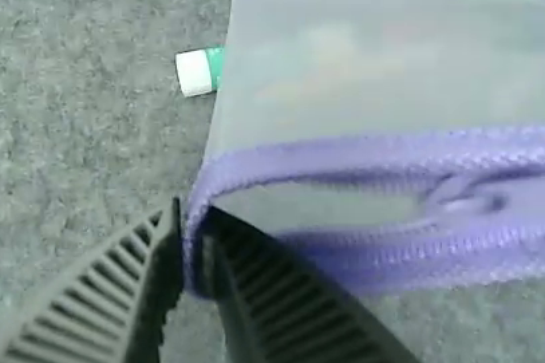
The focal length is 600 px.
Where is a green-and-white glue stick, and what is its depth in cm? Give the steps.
Location: (198, 66)
Edge pixels: (198, 49), (206, 93)
Size in the image = sqrt((206 - 198)**2 + (93 - 49)**2) = 45 px
Physical size ~ 2.0 cm
Distance from the camera = focal length * physical size / size in the image = 600 * 2.0 / 45 = 26.7 cm
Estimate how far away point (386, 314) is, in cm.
23.9
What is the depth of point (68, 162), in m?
0.262
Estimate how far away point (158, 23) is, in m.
0.296
